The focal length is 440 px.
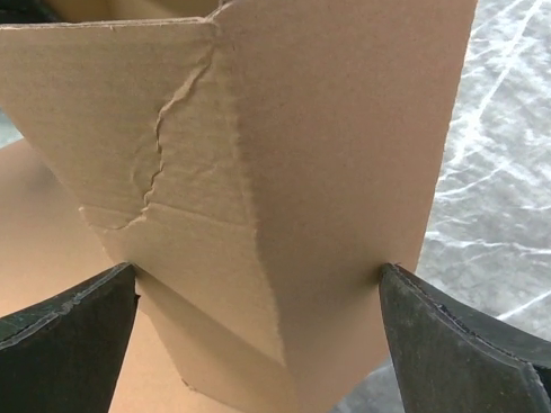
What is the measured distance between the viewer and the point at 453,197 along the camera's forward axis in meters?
0.356

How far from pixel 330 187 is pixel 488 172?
297 millimetres

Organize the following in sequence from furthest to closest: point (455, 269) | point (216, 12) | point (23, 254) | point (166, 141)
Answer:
point (455, 269) > point (23, 254) > point (166, 141) > point (216, 12)

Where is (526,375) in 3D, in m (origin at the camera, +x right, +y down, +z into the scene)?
(0.035, 0.024, 0.061)

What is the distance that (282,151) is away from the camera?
92 mm

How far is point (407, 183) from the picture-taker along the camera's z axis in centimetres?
13.4

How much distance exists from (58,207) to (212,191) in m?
0.246

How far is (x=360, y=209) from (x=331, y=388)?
3.74 inches

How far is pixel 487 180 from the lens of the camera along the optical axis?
1.170 ft

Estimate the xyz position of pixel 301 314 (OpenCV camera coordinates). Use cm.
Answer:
(0.8, 3.3, 13.3)

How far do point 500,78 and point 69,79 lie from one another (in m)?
0.395

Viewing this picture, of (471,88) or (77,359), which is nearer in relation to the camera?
(77,359)

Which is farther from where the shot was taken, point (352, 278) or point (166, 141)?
point (352, 278)

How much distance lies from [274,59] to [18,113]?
2.57 inches

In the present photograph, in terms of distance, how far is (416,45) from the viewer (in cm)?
10.3

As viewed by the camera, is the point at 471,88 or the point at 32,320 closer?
the point at 32,320

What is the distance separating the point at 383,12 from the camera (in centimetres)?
9.1

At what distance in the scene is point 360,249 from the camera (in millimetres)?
135

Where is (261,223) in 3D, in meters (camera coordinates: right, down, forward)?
(-0.003, 0.004, 0.100)

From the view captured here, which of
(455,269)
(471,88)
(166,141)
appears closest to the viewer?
(166,141)

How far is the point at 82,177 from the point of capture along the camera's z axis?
0.115m

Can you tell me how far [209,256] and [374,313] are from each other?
8.2cm

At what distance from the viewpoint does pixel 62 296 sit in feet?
0.351
